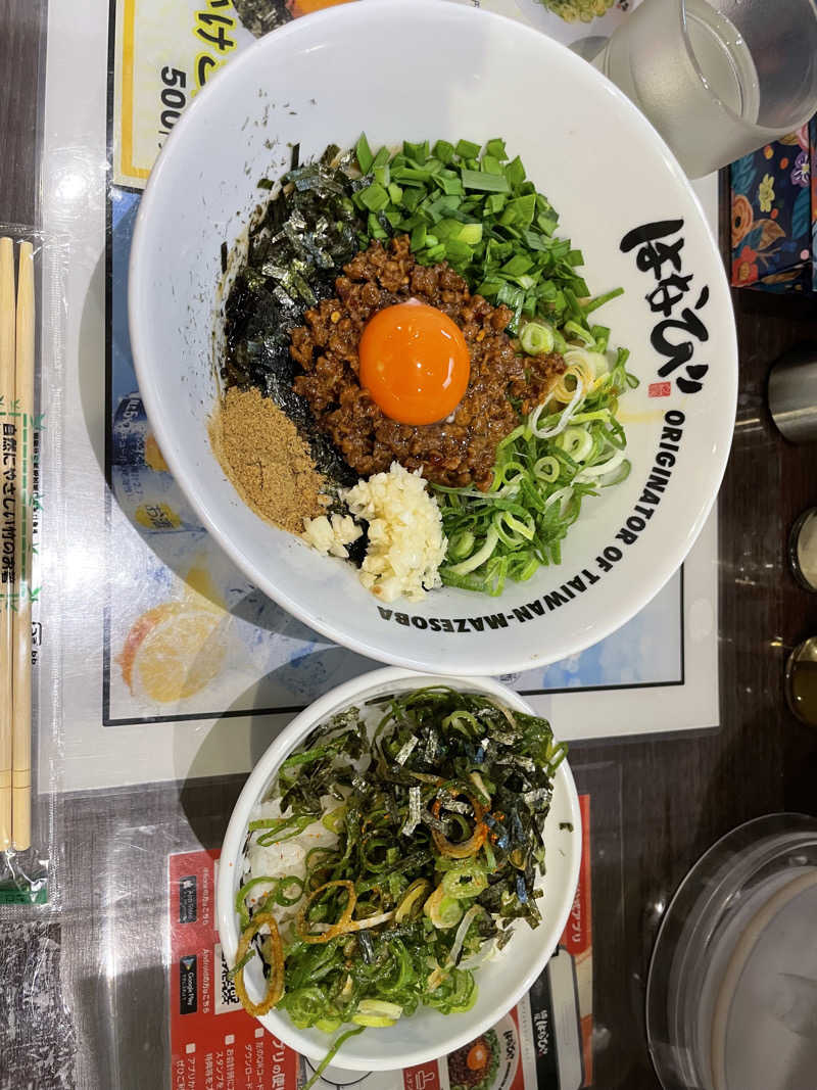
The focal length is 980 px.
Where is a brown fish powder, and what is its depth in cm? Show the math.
Pixel: (266, 459)
Opposite edges: (226, 393), (303, 530)
Apparent size = √((303 - 226)² + (530 - 393)²) = 157 px
True size ≈ 5.1 cm
Depth = focal length × true size / apparent size = 980 × 5.1 / 157 = 31.8 cm
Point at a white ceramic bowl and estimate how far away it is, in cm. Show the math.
Pixel: (490, 976)
Opposite edges: (337, 688), (461, 1044)
Apparent size = √((461 - 337)² + (1044 - 688)²) = 377 px
True size ≈ 13.4 cm
Depth = focal length × true size / apparent size = 980 × 13.4 / 377 = 34.8 cm
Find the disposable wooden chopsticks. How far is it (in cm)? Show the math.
Pixel: (25, 542)
Opposite edges: (19, 848), (29, 242)
Apparent size = √((29 - 19)² + (848 - 242)²) = 606 px
True size ≈ 20.5 cm
Depth = focal length × true size / apparent size = 980 × 20.5 / 606 = 33.2 cm
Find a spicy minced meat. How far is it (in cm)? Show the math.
Pixel: (355, 404)
Opposite edges: (314, 307), (508, 432)
Apparent size = √((508 - 314)² + (432 - 307)²) = 231 px
True size ≈ 8.0 cm
Depth = focal length × true size / apparent size = 980 × 8.0 / 231 = 33.9 cm
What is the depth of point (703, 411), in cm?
33.4
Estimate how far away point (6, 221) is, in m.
0.339
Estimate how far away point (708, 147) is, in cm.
38.0
